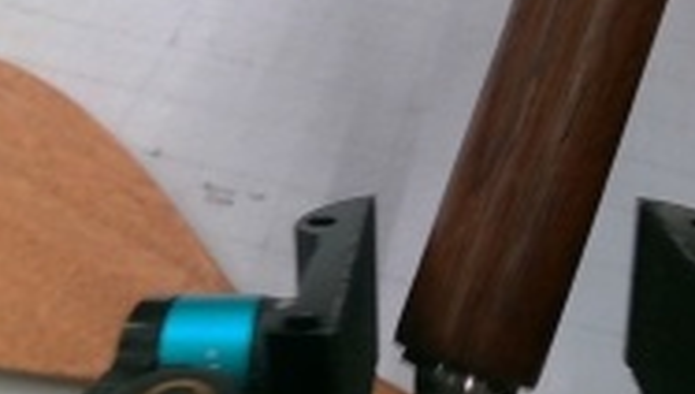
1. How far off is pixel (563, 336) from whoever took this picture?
190 mm
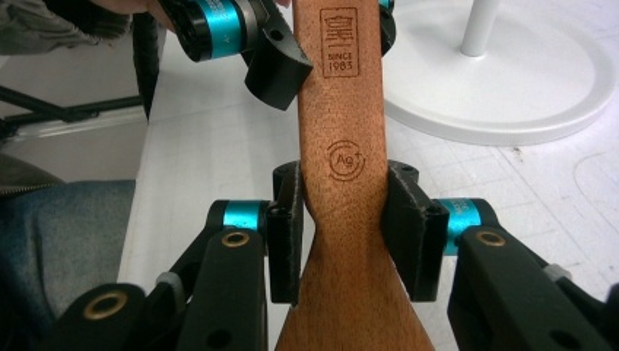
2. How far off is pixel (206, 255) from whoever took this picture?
62 mm
